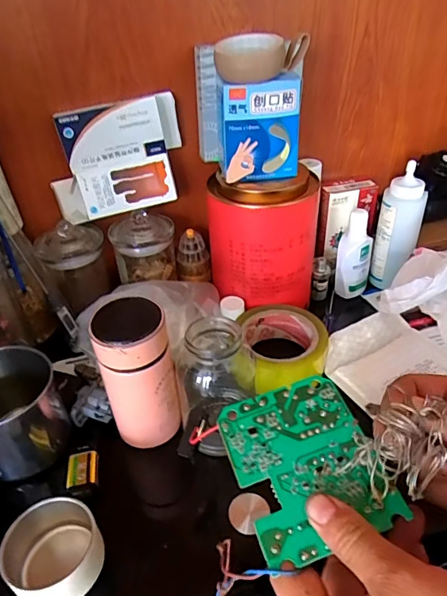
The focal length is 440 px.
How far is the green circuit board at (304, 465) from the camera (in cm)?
26.7
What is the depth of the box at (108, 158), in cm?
49.9
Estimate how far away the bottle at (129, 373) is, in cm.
40.1
